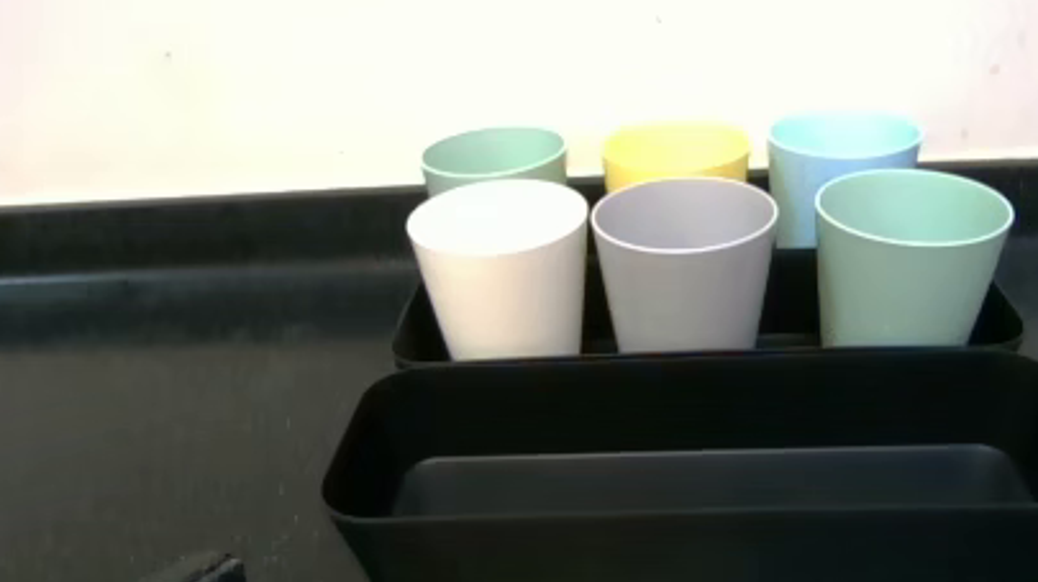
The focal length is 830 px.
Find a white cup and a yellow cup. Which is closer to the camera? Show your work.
White cup: at (485, 219), depth ≈ 36.2 cm
Yellow cup: at (685, 147), depth ≈ 41.7 cm
Compare the depths: 36.2 < 41.7
Answer: white cup
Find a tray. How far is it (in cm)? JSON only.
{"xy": [829, 467], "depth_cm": 33.2}
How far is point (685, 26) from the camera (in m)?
0.43
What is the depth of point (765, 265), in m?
0.34
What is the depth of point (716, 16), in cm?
42.9
